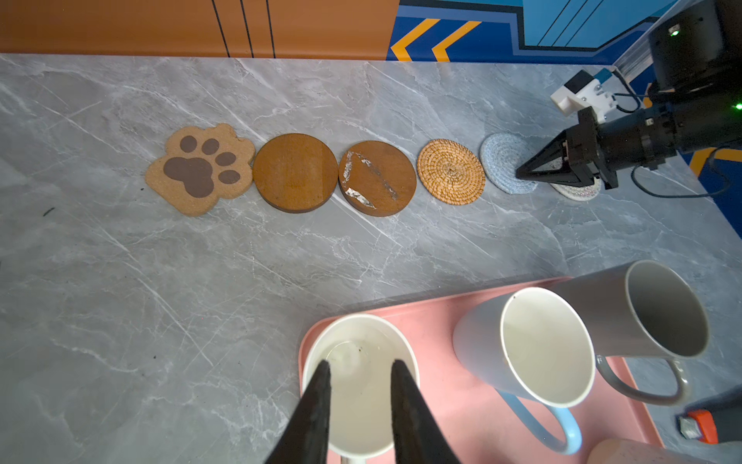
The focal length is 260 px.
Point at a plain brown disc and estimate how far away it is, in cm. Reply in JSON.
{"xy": [295, 168], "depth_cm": 34.0}
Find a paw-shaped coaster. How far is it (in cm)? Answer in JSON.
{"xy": [202, 173], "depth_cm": 32.1}
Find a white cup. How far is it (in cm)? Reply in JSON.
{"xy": [359, 343], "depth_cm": 27.1}
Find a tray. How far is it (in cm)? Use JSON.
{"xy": [485, 434], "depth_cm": 27.1}
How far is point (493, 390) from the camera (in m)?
0.288
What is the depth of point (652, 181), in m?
0.462
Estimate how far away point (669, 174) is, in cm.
47.6
